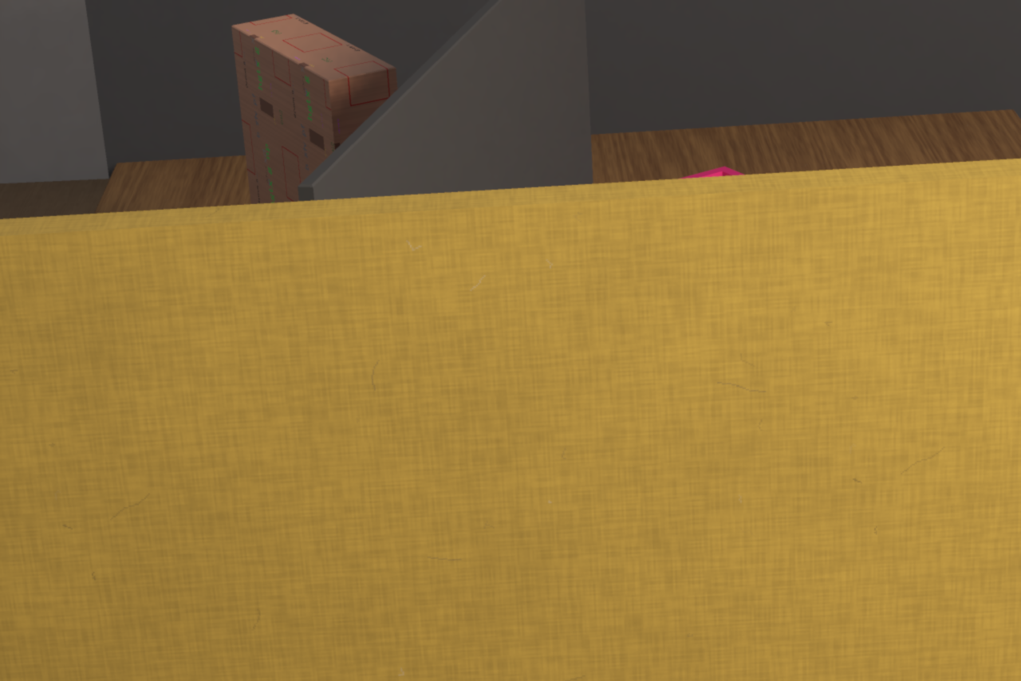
In this photo, does the surface at 397,187 lie less than 200 centimetres from the point the shot was taken from? True or false?
Answer:
True.
Nearer to camera: the surface at 321,74, or the surface at 404,143?
Answer:
The surface at 404,143.
Distance between the surface at 735,171 and the surface at 404,143 please
Roughly is fine. Write numbers in words.
Answer:
One hundred six centimetres.
Could you estimate how far the surface at 508,316 is from the camera? Roughly is fine. Write numbers in words.
Answer:
Ninety-one centimetres.
